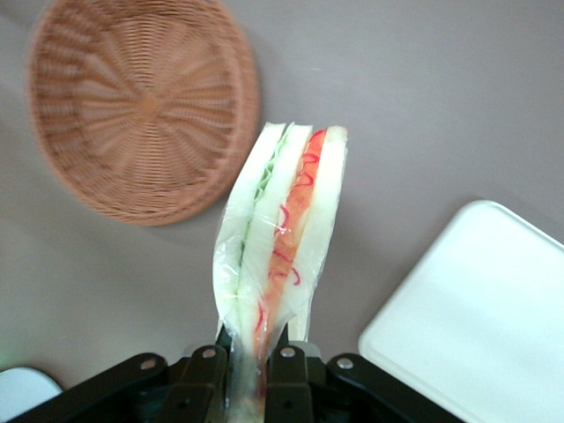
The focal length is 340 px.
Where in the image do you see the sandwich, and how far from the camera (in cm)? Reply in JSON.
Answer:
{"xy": [283, 239], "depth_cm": 15.0}

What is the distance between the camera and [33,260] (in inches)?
20.74

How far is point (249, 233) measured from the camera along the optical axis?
0.498 ft

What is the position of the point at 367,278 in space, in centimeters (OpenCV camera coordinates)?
(10.9, 8.3, 45.1)

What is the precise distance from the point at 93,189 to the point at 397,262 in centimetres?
40.4

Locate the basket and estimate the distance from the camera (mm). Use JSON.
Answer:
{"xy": [140, 106], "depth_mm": 439}

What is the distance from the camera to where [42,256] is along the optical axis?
20.59 inches

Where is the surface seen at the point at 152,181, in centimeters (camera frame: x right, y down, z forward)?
(-17.7, -4.7, 45.5)

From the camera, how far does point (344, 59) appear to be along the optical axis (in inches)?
15.81

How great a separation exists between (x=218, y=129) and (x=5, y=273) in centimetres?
42.6

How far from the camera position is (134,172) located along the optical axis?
0.456 m

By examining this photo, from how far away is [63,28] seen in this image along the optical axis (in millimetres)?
406

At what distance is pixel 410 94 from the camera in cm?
39.8

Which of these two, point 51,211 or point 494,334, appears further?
point 51,211

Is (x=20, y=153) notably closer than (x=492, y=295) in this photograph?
No

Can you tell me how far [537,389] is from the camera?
0.444m

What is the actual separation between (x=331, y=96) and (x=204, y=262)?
27.8cm

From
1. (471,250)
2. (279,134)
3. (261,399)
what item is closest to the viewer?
(261,399)

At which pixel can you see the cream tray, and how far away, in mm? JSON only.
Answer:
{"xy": [477, 325], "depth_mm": 438}

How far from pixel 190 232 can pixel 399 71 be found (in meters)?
0.335
